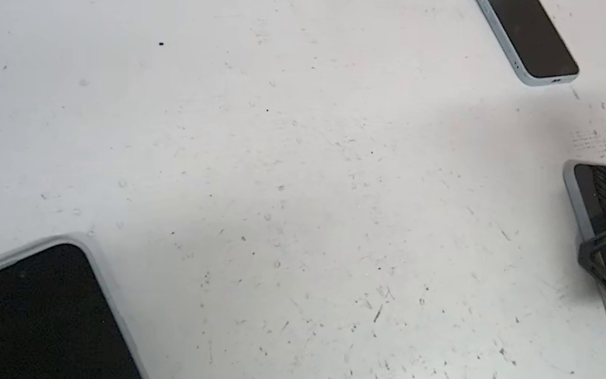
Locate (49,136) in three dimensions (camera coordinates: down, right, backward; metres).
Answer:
(-0.030, -0.141, -0.320)

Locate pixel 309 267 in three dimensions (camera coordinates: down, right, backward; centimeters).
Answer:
(4.3, 0.6, -32.1)

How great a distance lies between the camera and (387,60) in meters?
0.421

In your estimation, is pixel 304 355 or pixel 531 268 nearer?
pixel 304 355

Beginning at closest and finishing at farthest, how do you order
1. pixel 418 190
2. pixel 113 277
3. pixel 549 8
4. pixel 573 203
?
1. pixel 113 277
2. pixel 418 190
3. pixel 573 203
4. pixel 549 8

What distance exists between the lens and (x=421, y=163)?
38.1 centimetres

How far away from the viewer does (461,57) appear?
44.7 centimetres

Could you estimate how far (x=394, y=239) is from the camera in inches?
13.57

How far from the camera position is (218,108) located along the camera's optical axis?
0.358 metres

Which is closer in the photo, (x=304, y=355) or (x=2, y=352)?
(x=2, y=352)

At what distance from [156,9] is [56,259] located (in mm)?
184

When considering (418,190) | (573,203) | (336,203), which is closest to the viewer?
(336,203)

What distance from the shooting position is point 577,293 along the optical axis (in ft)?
1.193

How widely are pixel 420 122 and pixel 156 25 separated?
7.99 inches

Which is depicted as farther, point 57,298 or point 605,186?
point 605,186

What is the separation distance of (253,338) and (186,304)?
0.129 ft

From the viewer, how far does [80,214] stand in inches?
11.99

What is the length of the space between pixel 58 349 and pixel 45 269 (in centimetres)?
3.8

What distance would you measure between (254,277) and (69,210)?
0.105 metres

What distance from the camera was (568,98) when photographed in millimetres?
462

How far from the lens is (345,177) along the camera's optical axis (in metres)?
0.357

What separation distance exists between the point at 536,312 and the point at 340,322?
0.143 meters

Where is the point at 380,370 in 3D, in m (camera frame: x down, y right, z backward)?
(0.096, 0.047, -0.304)
